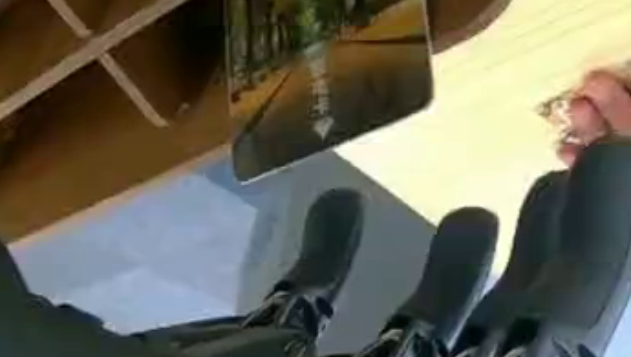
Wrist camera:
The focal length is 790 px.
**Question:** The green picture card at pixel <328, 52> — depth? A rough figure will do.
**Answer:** 16 cm

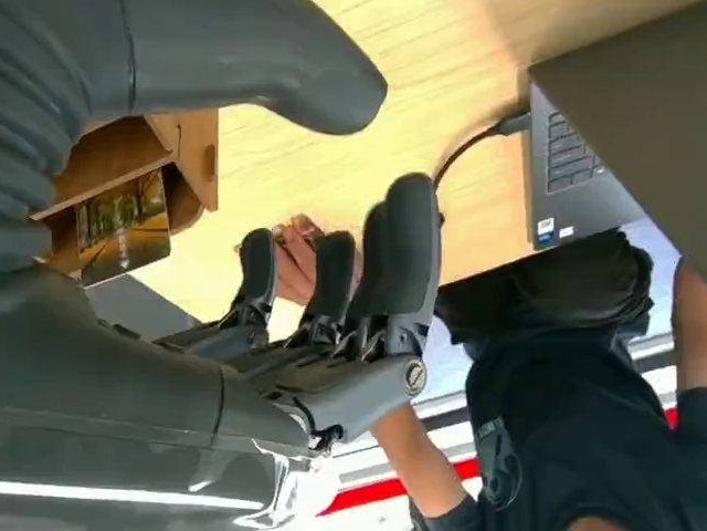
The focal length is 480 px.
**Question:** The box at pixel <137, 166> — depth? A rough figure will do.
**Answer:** 22 cm

